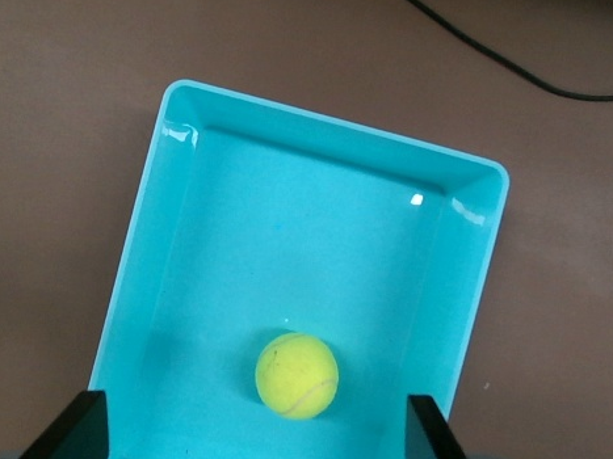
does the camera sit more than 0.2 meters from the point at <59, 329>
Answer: yes
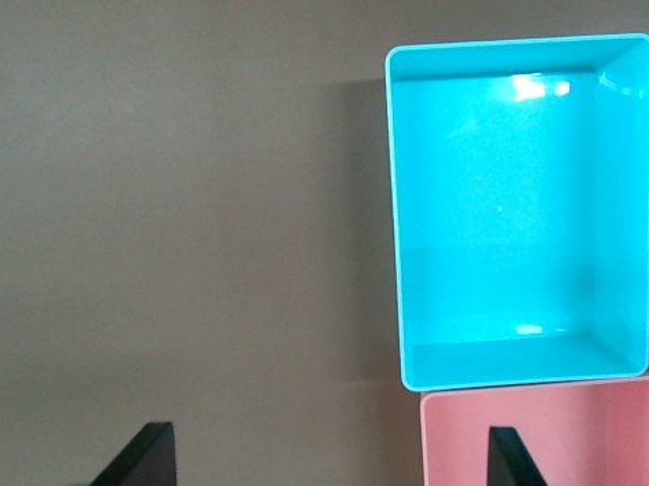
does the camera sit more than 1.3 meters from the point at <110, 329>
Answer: no
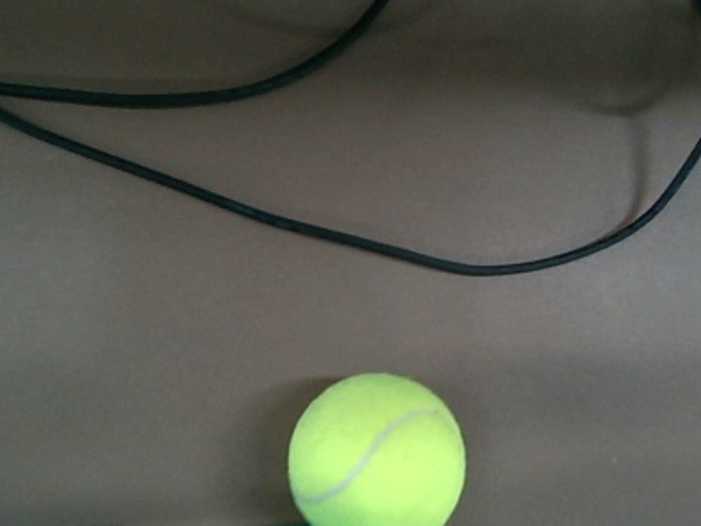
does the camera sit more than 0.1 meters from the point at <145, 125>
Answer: yes
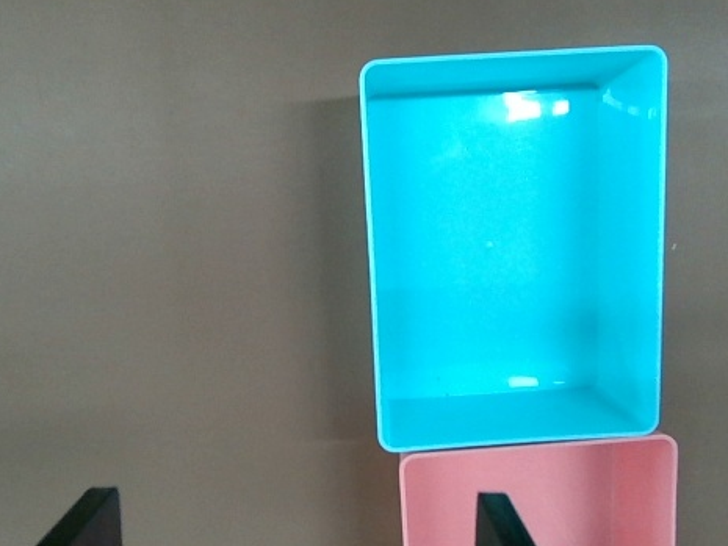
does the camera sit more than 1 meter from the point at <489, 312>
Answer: no
